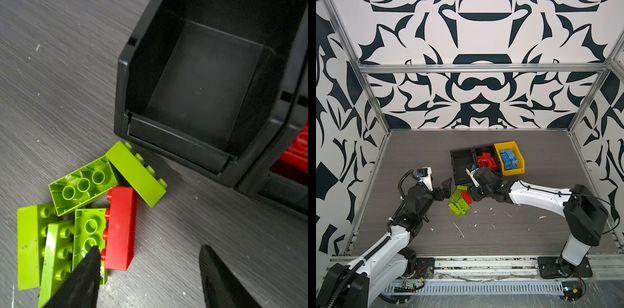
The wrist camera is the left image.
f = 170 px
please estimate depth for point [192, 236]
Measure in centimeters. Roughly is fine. Approximately 17 centimeters.
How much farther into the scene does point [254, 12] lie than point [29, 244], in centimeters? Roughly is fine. Approximately 3 centimeters.
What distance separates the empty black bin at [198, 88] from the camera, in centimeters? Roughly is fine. Approximately 20 centimeters.
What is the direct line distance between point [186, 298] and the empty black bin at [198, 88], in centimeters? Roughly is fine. Approximately 20 centimeters.
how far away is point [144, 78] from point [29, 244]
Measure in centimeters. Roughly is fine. Approximately 17 centimeters.
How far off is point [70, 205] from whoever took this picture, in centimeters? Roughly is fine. Approximately 17 centimeters.
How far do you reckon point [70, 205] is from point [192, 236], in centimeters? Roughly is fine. Approximately 12 centimeters.
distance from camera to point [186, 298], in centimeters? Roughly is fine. Approximately 16 centimeters.
